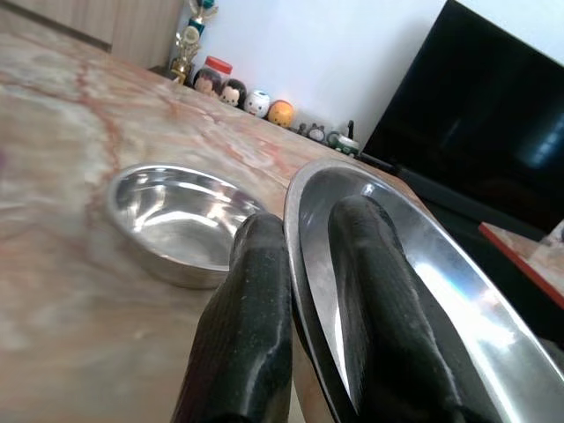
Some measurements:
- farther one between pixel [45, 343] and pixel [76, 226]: pixel [76, 226]
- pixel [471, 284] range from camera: 20.8 centimetres
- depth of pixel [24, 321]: 20.6 centimetres
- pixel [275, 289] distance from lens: 6.5 centimetres
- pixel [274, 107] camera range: 141.1 centimetres
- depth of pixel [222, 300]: 6.4 centimetres
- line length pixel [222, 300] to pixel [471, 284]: 19.0 centimetres
